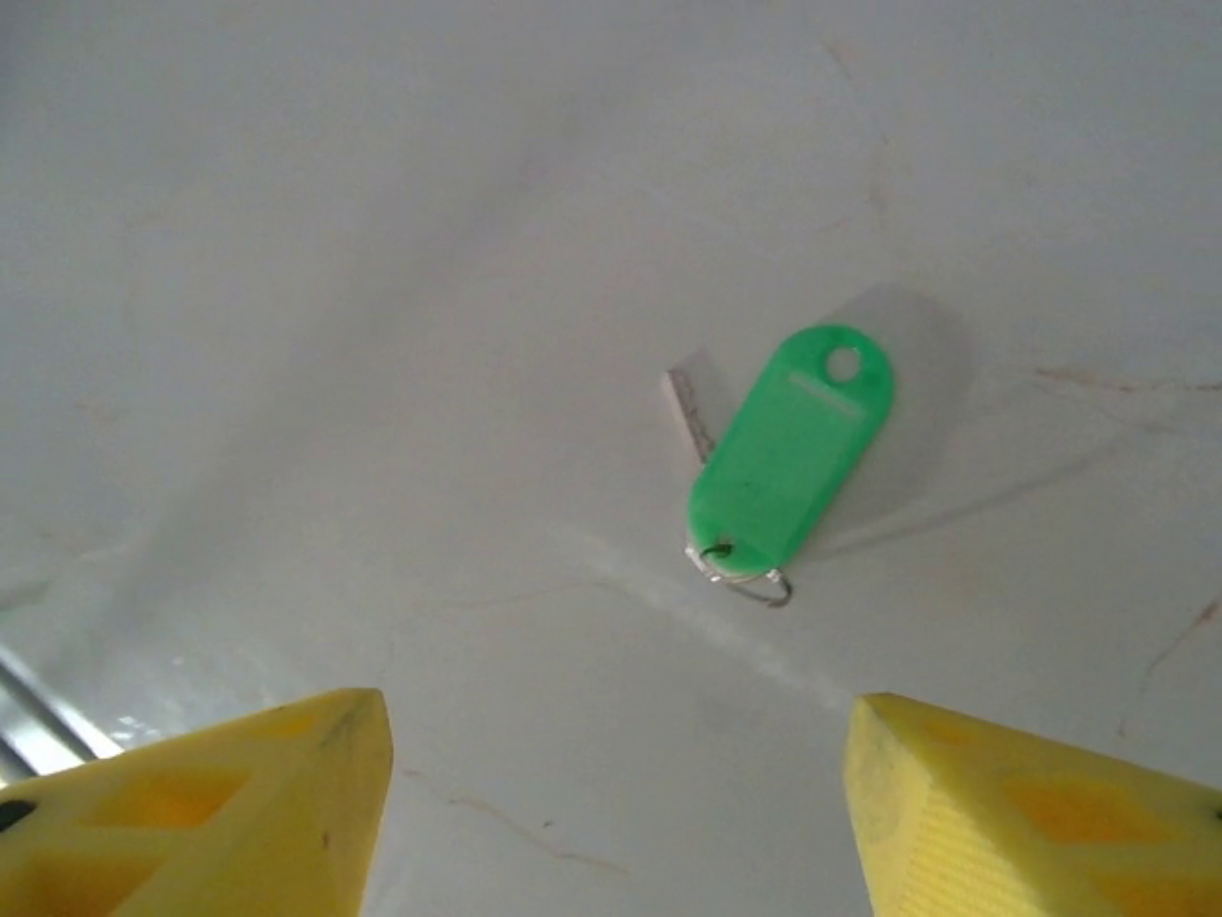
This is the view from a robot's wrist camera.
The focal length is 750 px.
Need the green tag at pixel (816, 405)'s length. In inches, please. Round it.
Around 2 inches.
